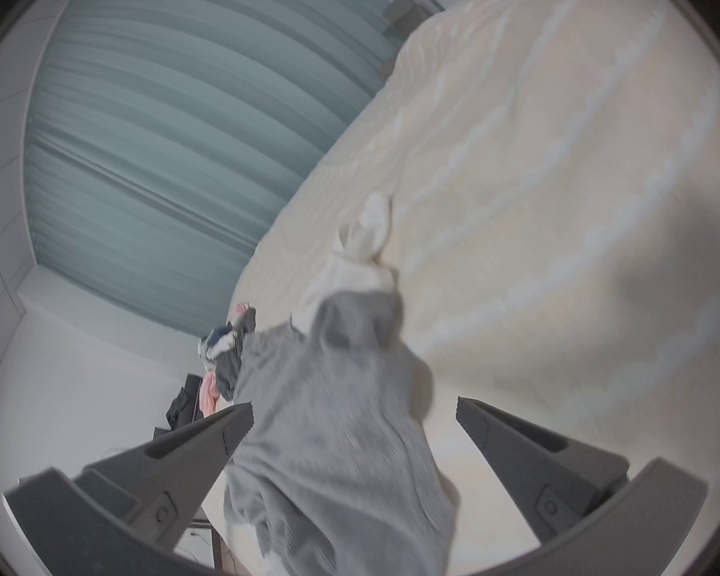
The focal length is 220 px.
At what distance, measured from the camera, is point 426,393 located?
0.140 m

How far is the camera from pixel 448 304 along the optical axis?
158 millimetres

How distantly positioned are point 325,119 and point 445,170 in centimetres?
122.0

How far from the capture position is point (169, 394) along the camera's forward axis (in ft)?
5.483

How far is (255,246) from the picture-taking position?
1534 mm

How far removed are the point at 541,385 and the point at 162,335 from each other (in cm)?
289.2

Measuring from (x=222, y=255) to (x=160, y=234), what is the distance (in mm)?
527

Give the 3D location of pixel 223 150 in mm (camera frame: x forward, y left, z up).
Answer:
(1030, 799, 822)

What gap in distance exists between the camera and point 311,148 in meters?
1.152

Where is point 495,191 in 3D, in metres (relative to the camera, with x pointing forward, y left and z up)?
(0.154, -0.111, 0.080)

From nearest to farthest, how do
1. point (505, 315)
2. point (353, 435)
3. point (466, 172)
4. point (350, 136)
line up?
point (505, 315), point (353, 435), point (466, 172), point (350, 136)

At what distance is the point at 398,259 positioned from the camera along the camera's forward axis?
21.8 cm

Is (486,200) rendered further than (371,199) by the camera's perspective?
No

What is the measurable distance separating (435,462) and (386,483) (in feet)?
0.122

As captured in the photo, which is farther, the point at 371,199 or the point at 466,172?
the point at 371,199

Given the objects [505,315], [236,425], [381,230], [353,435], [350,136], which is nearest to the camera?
[236,425]

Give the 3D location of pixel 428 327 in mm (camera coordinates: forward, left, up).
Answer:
(163, -53, -30)

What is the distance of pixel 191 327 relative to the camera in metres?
2.007

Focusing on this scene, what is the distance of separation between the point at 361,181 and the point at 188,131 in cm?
129.6

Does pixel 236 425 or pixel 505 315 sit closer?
pixel 236 425

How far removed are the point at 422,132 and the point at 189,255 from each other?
6.089 feet

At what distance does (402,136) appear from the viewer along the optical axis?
1.071ft

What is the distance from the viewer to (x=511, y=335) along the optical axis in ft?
0.377
